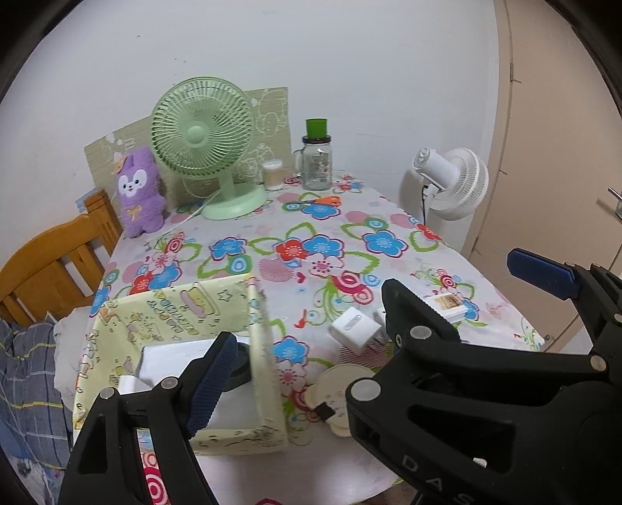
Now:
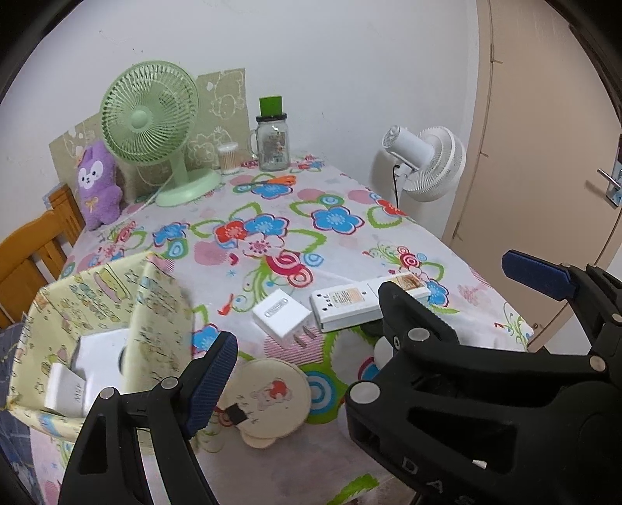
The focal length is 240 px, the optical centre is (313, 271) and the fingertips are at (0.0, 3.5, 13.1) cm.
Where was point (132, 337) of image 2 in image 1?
[258, 354]
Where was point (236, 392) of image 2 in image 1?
[323, 392]
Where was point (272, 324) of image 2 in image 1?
[351, 336]
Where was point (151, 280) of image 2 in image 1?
[258, 301]
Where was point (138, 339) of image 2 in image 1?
[263, 354]
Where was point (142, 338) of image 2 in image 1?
[265, 353]
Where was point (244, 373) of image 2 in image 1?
[330, 376]
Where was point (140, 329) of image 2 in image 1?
[262, 346]
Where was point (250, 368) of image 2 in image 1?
[334, 372]
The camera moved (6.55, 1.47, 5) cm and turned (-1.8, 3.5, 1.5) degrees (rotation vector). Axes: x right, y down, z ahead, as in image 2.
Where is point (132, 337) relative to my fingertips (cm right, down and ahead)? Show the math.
Match in image 1: (258, 354)
Lens distortion: too large to triangulate
Estimated depth ≈ 11.8 cm
Right of the camera ≈ -11.7 cm
Down from the camera ≈ 4.3 cm
Offset = (right, down, depth) - fingertips = (-11.7, 4.3, 11.8) - (0.0, 3.5, 13.1) = (-11.7, 0.8, -1.3) cm
Between the fingers? no
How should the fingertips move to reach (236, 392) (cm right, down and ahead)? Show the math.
Match in image 1: (323, 392)
Lens distortion: too large to triangulate
Estimated depth ≈ 17.7 cm
Right of the camera ≈ -6.5 cm
Down from the camera ≈ 10.2 cm
Offset = (right, down, depth) - fingertips = (-6.5, 10.2, 17.7) - (0.0, 3.5, 13.1) = (-6.5, 6.7, 4.6) cm
Between the fingers? no
